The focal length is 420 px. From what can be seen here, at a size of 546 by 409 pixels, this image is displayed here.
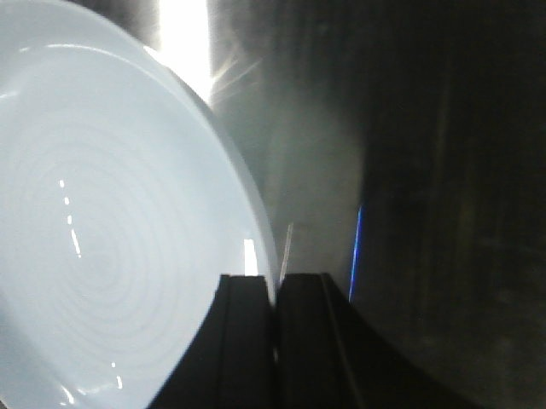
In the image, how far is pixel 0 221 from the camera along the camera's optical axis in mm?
170

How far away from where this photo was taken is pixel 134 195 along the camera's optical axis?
0.15 metres

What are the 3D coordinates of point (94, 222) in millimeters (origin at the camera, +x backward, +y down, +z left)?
(-156, 12, 66)

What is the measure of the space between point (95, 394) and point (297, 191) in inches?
5.17

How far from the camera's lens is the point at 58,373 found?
0.17 metres

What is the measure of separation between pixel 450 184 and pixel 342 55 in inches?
3.31

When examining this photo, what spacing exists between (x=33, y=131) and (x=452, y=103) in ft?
0.59

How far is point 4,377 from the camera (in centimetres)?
17.1

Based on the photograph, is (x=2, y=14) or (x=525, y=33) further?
(x=525, y=33)

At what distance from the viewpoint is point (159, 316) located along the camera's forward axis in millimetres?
150

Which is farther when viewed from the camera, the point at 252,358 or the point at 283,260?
the point at 283,260

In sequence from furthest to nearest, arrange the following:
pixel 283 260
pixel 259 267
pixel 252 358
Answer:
1. pixel 283 260
2. pixel 259 267
3. pixel 252 358

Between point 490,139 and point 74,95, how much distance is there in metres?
0.18

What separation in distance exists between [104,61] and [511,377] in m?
0.23

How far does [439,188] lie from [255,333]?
15.3 centimetres

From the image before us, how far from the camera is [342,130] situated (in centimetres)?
21.9

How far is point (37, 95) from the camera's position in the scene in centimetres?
15.0

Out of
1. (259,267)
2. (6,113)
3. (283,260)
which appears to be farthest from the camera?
(283,260)

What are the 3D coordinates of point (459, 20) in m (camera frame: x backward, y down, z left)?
(-0.198, -0.079, -0.087)

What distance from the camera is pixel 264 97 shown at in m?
0.23

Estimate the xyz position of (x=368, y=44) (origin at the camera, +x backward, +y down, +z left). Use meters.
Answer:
(-0.212, -0.073, -0.048)

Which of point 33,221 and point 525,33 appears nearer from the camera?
point 33,221

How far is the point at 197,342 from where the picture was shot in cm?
8.4
